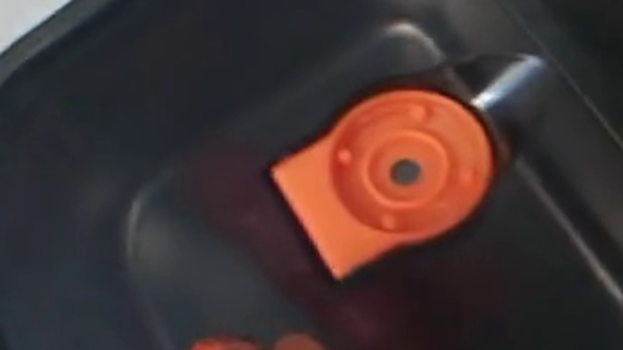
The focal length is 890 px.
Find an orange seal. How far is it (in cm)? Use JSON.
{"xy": [401, 166], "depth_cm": 15.7}
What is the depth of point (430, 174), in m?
0.15
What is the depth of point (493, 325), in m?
0.21
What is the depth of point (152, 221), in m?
0.24
